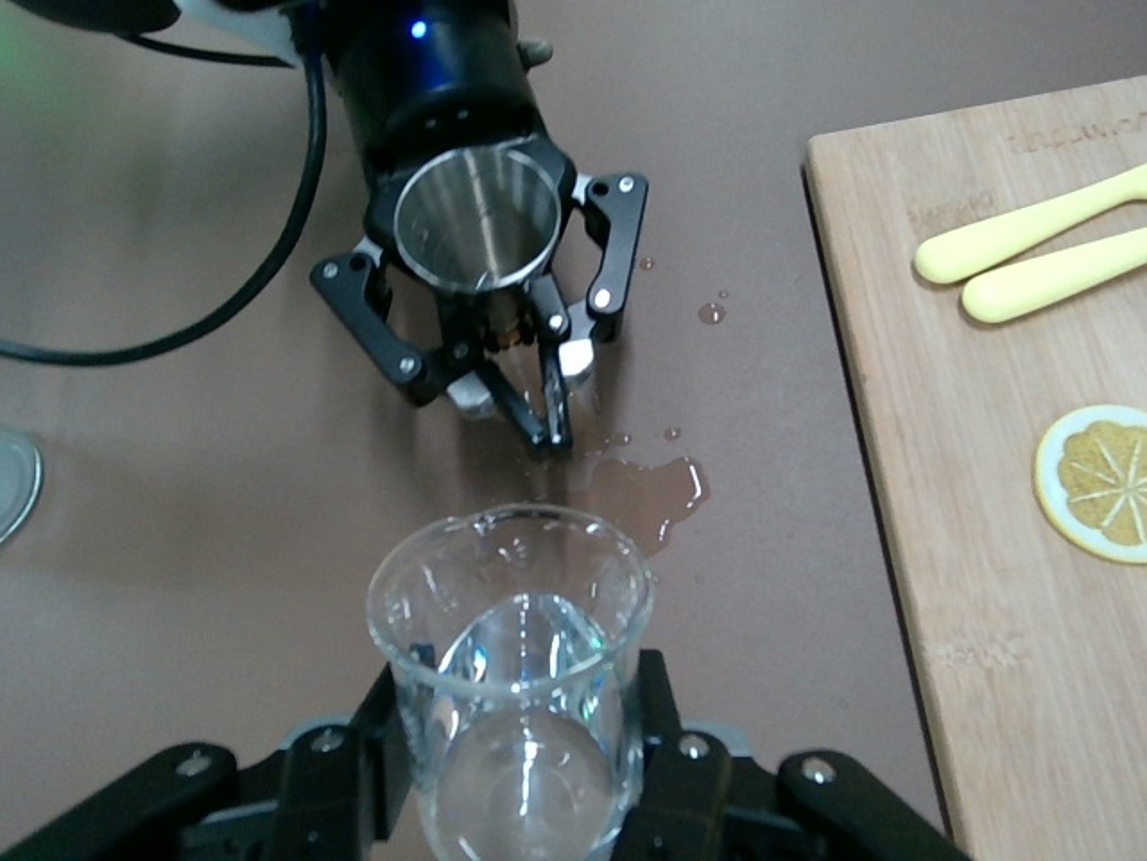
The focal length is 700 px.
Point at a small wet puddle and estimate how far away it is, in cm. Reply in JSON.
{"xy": [642, 494], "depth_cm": 30.1}
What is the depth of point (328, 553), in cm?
31.8
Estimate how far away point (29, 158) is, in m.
0.443
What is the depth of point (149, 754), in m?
0.303
